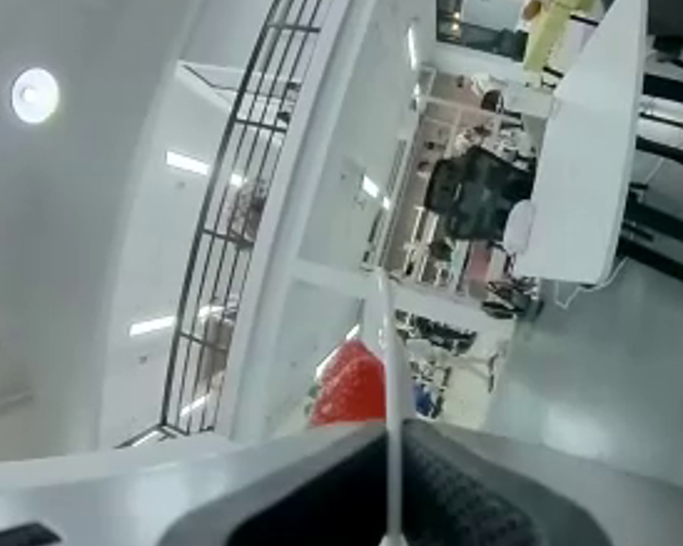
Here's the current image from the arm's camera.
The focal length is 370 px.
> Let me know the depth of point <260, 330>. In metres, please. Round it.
Roughly 4.2 m.
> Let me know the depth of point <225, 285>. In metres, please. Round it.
Roughly 4.6 m.
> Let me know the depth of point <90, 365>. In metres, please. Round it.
Roughly 5.0 m.
